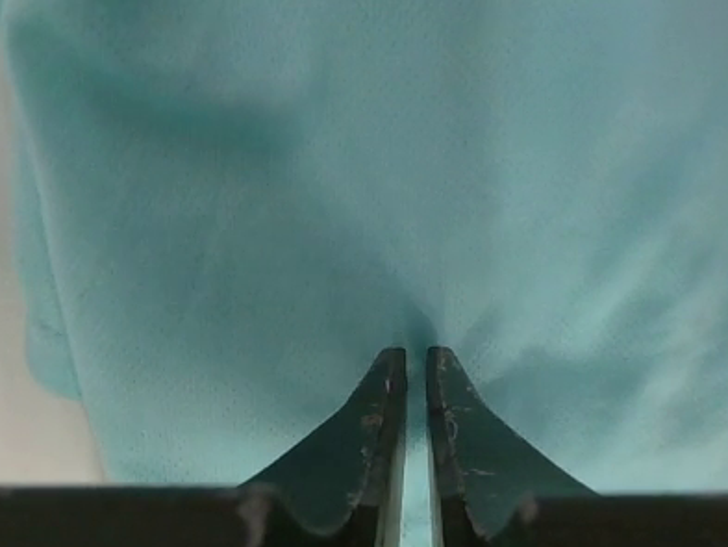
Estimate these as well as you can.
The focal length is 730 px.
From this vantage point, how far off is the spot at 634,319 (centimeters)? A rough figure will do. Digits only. 16
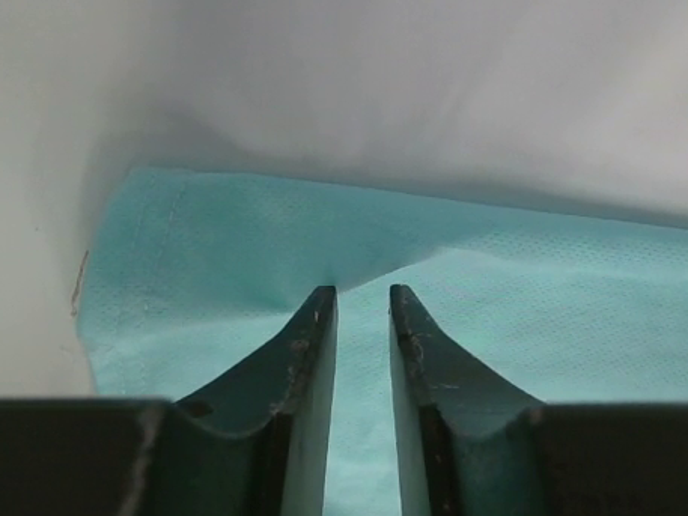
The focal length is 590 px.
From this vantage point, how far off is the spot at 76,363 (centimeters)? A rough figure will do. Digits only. 19
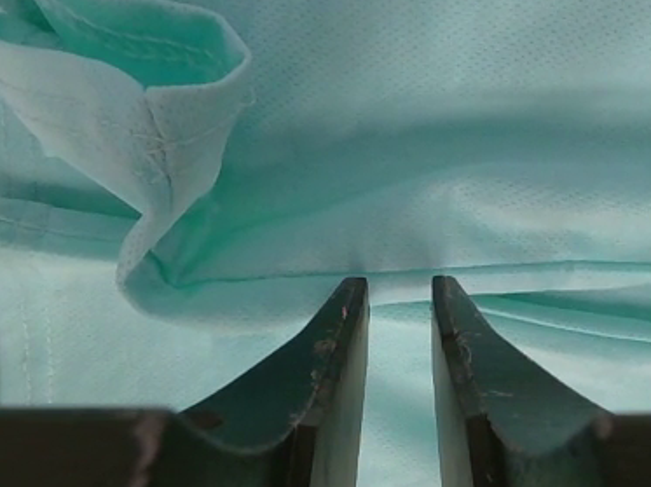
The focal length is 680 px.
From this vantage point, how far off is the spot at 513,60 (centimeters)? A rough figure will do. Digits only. 15
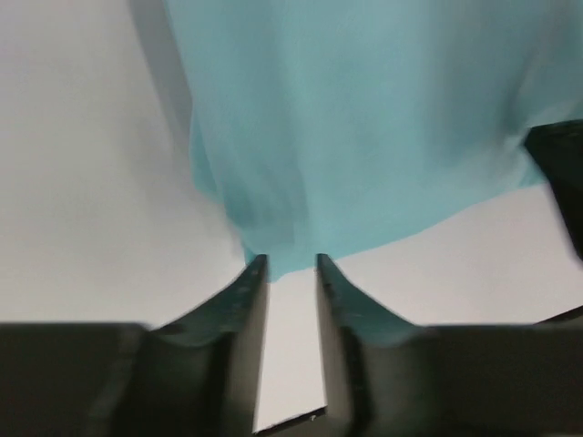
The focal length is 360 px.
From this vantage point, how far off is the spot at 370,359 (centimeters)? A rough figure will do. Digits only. 4
